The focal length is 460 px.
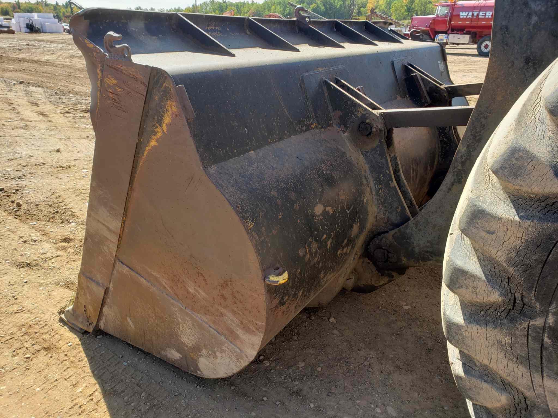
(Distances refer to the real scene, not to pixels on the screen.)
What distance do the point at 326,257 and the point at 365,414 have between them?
694 mm

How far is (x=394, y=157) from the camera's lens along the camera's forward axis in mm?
2031

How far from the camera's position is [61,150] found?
5.46 metres

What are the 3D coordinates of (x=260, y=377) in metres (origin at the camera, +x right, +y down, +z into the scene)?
(-0.09, 0.77, 2.10)

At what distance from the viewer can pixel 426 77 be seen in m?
2.86

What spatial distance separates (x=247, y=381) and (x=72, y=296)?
1.28 meters

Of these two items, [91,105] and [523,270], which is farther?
[91,105]

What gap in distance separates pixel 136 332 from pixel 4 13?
7635 centimetres

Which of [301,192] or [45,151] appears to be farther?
[45,151]

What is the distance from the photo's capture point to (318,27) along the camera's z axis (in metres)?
3.24

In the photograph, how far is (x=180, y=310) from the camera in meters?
1.84

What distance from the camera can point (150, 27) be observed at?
2061 mm

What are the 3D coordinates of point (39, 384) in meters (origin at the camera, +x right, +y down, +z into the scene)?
(-1.09, 0.80, 2.10)

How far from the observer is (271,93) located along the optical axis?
5.90 feet

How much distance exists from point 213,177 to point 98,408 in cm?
119

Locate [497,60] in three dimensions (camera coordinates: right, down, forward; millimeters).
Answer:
(726, -496, 1532)

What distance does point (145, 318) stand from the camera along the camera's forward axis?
1992mm

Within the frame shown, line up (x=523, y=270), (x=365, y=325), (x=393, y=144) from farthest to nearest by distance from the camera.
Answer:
(x=365, y=325) > (x=393, y=144) > (x=523, y=270)

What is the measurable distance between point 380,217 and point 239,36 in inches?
49.8

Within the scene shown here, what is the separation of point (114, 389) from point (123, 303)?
0.39 m

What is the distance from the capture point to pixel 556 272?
3.59ft

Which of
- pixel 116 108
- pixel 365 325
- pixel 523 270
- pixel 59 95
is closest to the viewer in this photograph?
pixel 523 270

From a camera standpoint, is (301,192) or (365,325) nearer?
(301,192)
